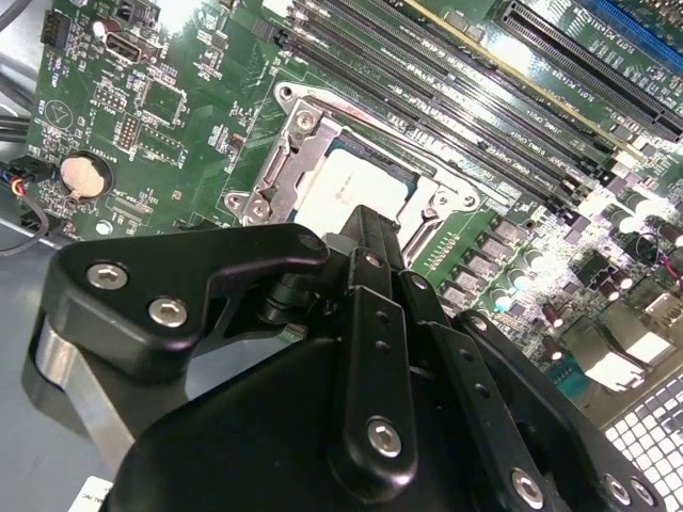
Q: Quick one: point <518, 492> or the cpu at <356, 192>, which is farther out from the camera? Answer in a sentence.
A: I think the cpu at <356, 192>.
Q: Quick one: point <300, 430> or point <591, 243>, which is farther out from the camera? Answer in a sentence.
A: I think point <591, 243>.
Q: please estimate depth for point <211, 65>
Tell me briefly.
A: About 7 inches.
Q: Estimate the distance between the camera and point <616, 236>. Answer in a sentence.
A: Point <616, 236> sits about 8 inches away.
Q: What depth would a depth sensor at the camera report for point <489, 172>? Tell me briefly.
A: Around 7 inches.
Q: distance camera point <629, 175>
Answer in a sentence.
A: The camera is 7 inches from point <629, 175>.
